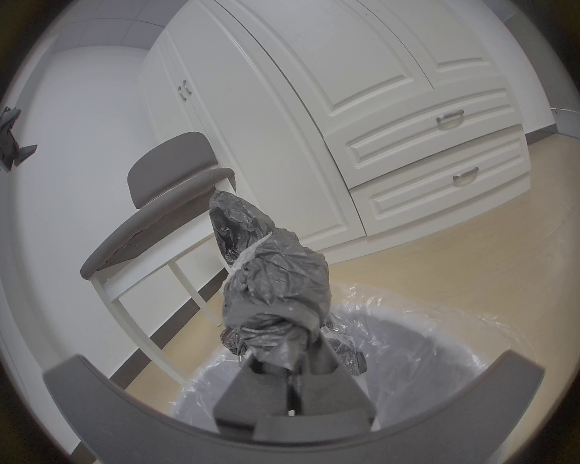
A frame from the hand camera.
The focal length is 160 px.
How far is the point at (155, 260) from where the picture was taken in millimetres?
Approx. 212 mm
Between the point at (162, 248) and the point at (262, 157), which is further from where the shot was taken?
The point at (262, 157)
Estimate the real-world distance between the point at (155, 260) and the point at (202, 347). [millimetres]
Approx. 516 mm
